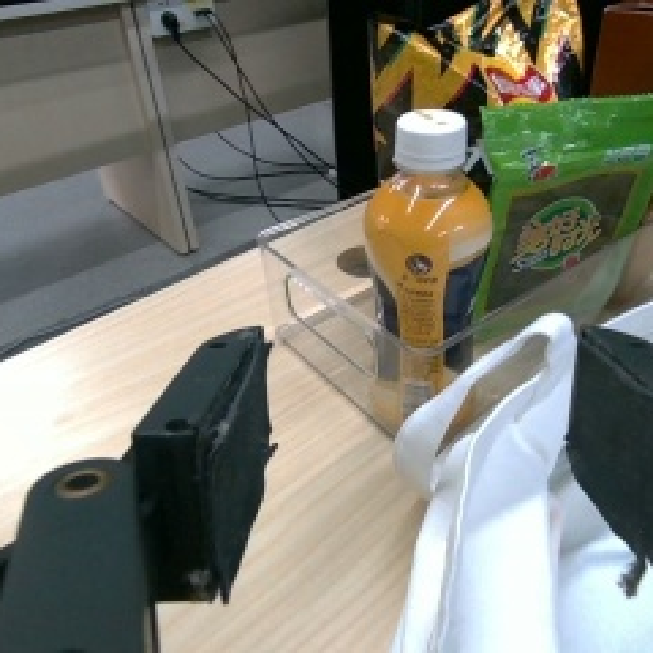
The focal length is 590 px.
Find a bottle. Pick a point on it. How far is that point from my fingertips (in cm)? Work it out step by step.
Where the fingertips would meet: pixel (422, 366), depth ≈ 11.4 cm
Bottle: pixel (425, 210), depth ≈ 25.0 cm
Forward = object depth - fingertip depth = 25.0 - 11.4 = 13.6 cm
Right of the fingertips ≈ 1.3 cm
Down from the fingertips ≈ -5.7 cm
Straight-line distance = sqrt(forward^2 + right^2 + down^2) = sqrt(13.6^2 + 1.3^2 + (-5.7)^2) = 14.8 cm
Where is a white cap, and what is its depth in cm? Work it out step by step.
Location: (431, 137)
Edges: (395, 140), (466, 140)
Apparent span = 466 - 395 = 71 px
True span ≈ 2.9 cm
Depth = focal length * true span / apparent span = 590 * 2.9 / 71 = 24.1 cm
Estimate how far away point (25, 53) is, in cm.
124.7
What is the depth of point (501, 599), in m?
0.186
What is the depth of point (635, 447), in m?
0.081
